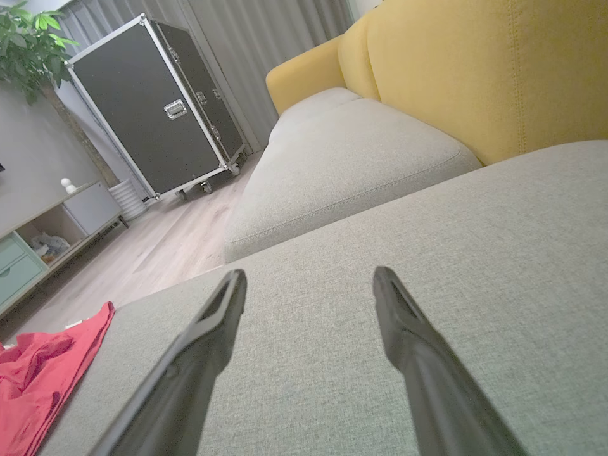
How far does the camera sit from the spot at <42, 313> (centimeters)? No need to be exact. It's roughly 185 centimetres from the lens.
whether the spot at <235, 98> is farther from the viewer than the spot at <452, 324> yes
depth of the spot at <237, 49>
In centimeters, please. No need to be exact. 325 centimetres.
